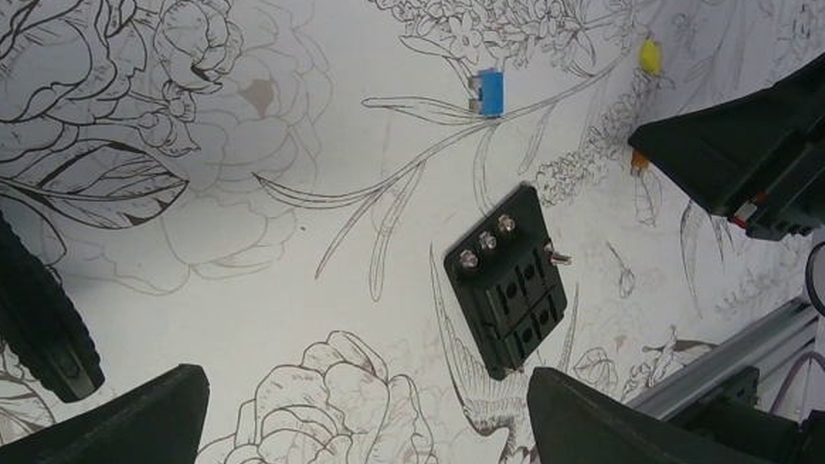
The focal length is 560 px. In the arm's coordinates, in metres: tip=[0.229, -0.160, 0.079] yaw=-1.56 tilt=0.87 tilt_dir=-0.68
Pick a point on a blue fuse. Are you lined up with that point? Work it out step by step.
Blue fuse: pixel (488, 91)
Where the gripper would land if lowered straight down: (233, 319)
Error right in the image: about 0.131 m
Error up in the image: about 0.091 m
Image right, in the arm's axes = (cos(yaw), sin(yaw)) = (cos(-1.56), sin(-1.56)) = (0.011, -1.000)
Image up, in the arm's axes = (-sin(yaw), cos(yaw)) = (1.000, 0.011)
Move = error right * image right + error up * image up = 0.131 * (0.011, -1.000) + 0.091 * (1.000, 0.011) = (0.092, -0.130) m
New position = tip + move = (0.229, -0.160) + (0.092, -0.130) = (0.321, -0.290) m
Length of the move = sqrt(0.092^2 + (-0.130)^2) = 0.159 m
Lined up (within 0.02 m)? 0.159 >= 0.02, so no
